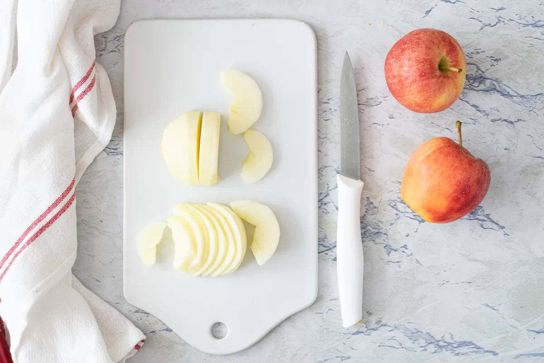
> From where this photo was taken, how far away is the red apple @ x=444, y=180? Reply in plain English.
The red apple @ x=444, y=180 sits 17.7 inches from the camera.
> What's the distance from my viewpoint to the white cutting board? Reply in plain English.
Seen from the camera, the white cutting board lies at a depth of 19.4 inches.
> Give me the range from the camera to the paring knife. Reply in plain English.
The distance from the camera to the paring knife is 18.8 inches.
